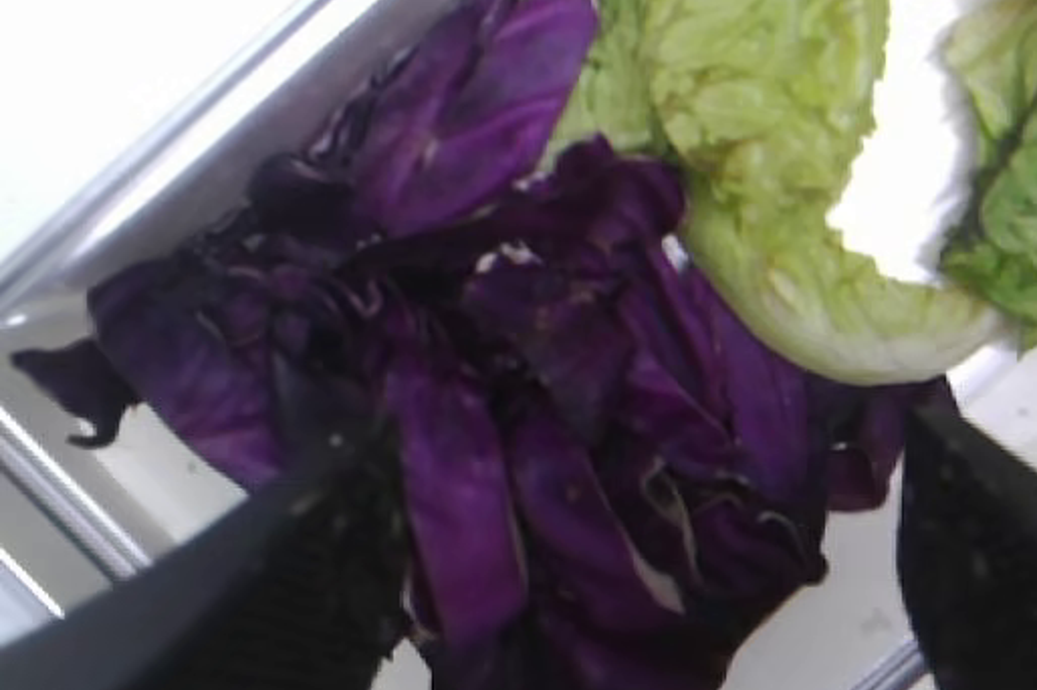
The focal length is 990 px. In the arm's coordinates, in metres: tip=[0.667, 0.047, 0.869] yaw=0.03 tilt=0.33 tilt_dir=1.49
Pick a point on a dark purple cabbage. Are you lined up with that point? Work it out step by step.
Dark purple cabbage: at (626, 473)
Going straight down, the gripper lands at: (638, 392)
Error right in the picture ≈ -0.001 m
Error up in the picture ≈ -0.016 m
Picture right, in the arm's axes = (cos(yaw), sin(yaw)) = (cos(0.03), sin(0.03)) = (1.000, 0.030)
Picture up, in the arm's axes = (-sin(yaw), cos(yaw)) = (-0.030, 1.000)
Move = error right × picture right + error up × picture up = -0.001 × (1.000, 0.030) + (-0.016) × (-0.030, 1.000) = (-0.001, -0.016) m
Goal = tip + move = (0.667, 0.047) + (-0.001, -0.016) = (0.666, 0.031) m
Length of the move = √((-0.001)² + (-0.016)²) = 0.016 m
Lined up (within 0.02 m)? 0.016 < 0.02, so yes
